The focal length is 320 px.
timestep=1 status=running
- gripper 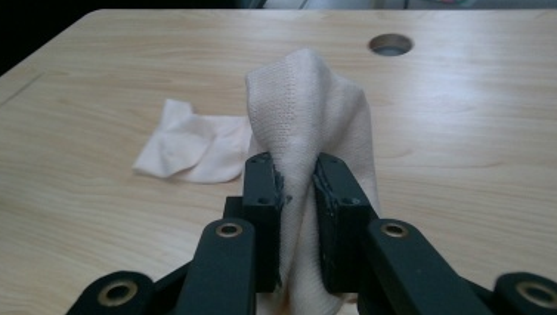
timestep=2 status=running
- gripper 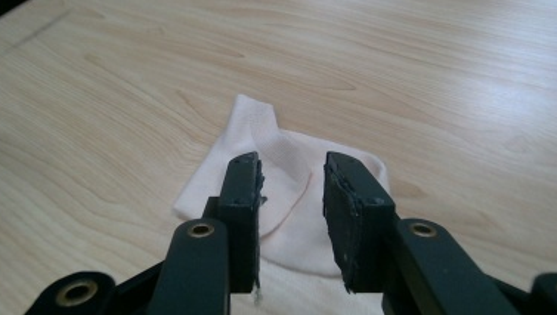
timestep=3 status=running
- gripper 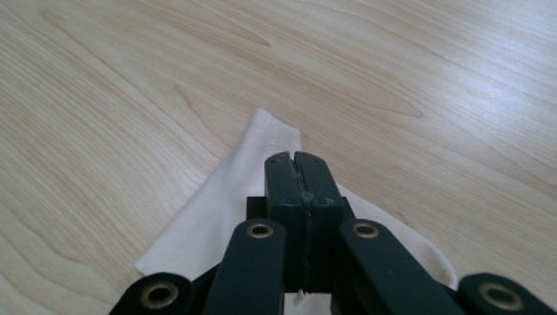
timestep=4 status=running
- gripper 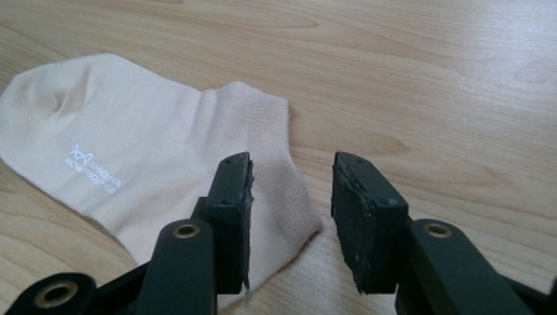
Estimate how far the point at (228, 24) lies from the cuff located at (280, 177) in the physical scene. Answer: Roughly 12.0 cm.
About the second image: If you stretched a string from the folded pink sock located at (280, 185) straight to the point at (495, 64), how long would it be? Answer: Roughly 18.4 cm.
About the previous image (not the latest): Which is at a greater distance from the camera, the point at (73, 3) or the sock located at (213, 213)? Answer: The point at (73, 3) sits farther back.
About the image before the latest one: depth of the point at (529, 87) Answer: Around 18.8 cm.
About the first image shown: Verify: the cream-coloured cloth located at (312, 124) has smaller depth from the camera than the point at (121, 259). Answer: Yes
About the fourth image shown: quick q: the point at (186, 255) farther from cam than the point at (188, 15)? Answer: No
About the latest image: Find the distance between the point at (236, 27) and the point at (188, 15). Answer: Looks like 3.9 cm.
